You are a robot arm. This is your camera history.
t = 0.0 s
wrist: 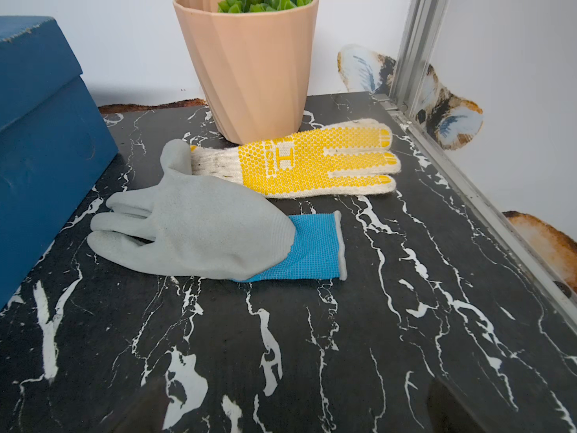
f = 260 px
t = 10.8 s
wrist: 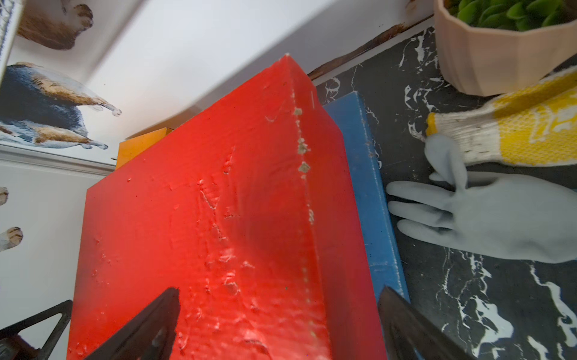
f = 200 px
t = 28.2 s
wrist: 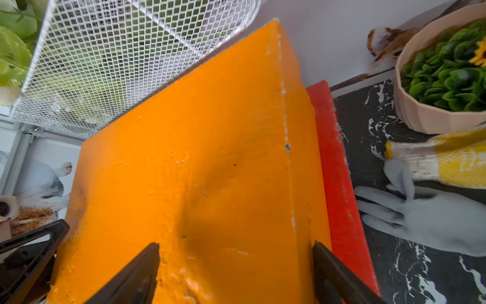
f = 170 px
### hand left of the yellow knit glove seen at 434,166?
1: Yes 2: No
1

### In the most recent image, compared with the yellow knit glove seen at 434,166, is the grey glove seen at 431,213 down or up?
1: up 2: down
2

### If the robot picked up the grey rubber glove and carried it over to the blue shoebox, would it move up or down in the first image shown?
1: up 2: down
1

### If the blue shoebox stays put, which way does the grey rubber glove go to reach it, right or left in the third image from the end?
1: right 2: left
2

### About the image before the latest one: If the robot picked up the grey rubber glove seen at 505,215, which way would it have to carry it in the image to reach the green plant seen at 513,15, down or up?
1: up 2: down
1

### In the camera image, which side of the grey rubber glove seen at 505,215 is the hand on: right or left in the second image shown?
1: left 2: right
1

